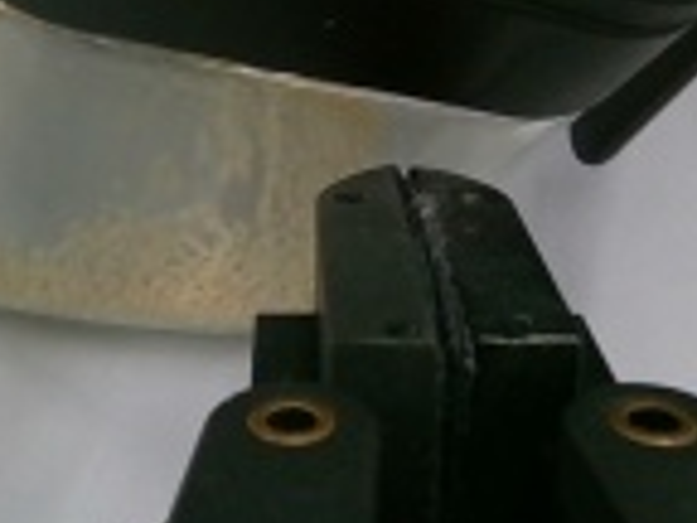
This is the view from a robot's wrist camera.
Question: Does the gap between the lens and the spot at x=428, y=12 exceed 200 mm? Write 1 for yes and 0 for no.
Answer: 0

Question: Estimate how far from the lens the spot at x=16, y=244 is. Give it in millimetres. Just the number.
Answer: 128

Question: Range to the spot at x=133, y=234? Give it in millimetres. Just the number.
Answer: 128

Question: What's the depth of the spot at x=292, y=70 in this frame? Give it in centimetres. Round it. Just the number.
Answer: 10

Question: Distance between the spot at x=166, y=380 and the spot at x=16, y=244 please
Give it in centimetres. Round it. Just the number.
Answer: 3

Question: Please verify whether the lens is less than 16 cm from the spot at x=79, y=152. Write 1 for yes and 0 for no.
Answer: 1

